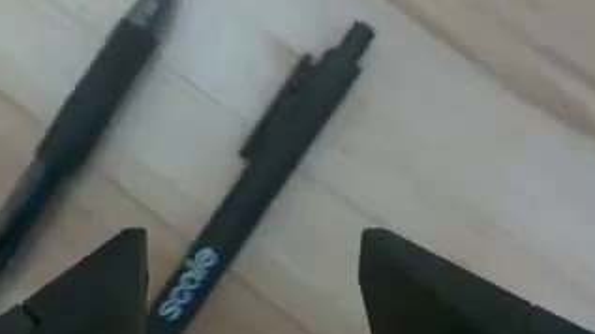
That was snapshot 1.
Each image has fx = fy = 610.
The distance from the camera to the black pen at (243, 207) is 5.5 in.
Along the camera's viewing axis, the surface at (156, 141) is 5.7 in out.
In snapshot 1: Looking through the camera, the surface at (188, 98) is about 5.8 in away.
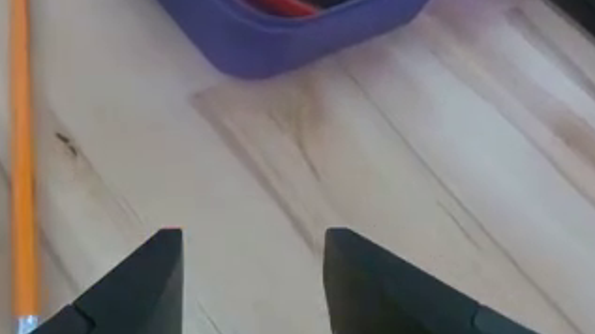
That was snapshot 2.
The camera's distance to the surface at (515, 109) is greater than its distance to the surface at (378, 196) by 2.4 in.
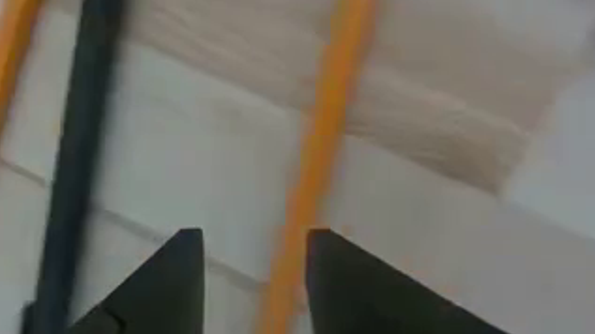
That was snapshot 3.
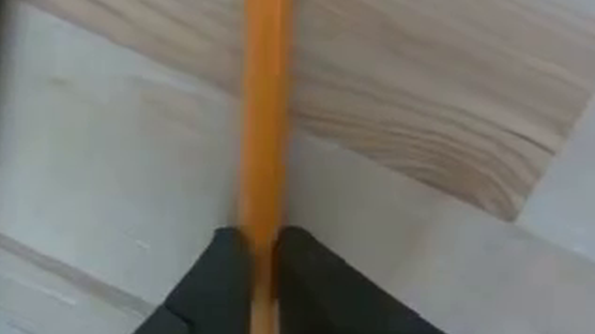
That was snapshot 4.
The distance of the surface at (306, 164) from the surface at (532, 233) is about 1.4 in.
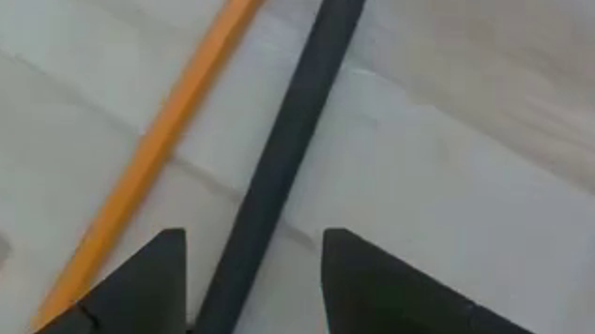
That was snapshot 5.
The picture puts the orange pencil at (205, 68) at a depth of 6.0 in.
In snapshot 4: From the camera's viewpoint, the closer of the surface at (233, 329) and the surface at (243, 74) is the surface at (233, 329).
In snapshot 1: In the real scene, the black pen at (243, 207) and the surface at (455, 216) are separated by 2.0 in, point to point.
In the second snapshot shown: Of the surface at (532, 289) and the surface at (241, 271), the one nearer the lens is the surface at (241, 271).
